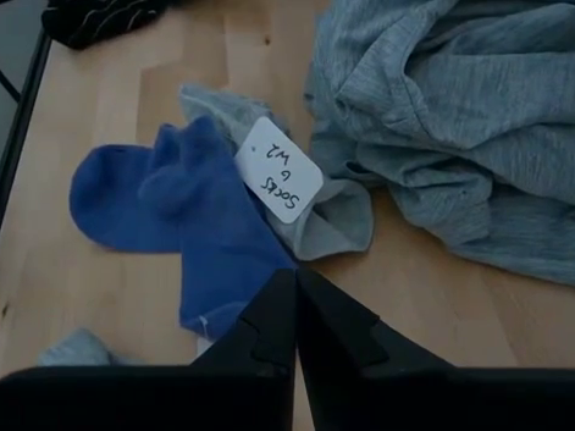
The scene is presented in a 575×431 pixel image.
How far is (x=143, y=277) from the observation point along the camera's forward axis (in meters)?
0.258

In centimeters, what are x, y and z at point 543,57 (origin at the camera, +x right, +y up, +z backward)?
(11.6, 7.1, -18.8)

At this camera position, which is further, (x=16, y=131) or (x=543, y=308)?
(x=16, y=131)

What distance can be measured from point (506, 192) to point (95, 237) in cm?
25.5

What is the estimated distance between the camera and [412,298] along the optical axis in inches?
8.84

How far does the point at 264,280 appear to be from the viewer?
8.78 inches

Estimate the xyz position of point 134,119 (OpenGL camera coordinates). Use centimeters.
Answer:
(-13.5, 8.5, -33.9)

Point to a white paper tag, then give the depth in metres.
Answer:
[280, 169], 0.204 metres

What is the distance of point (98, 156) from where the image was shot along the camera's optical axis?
0.910 feet

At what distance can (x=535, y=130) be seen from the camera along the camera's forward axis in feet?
0.612

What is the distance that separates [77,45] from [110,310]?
0.313m

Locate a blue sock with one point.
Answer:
[180, 209]

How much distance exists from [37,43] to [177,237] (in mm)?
355

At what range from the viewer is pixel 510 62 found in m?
0.189

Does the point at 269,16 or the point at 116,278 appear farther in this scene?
the point at 269,16

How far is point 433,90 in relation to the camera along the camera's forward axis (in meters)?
0.189

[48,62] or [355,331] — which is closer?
[355,331]

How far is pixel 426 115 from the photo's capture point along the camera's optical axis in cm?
17.2

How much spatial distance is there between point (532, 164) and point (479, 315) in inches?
3.18
